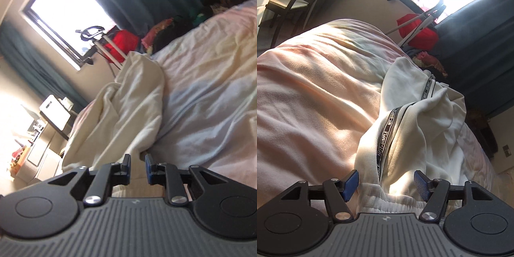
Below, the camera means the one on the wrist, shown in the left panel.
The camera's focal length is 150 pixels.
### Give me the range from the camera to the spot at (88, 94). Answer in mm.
2121 millimetres

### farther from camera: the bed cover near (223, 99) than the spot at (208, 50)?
no

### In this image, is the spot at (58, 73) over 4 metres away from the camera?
no

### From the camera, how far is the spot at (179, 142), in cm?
20 centimetres

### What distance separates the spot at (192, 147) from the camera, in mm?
182 millimetres

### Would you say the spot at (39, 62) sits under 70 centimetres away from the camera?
no

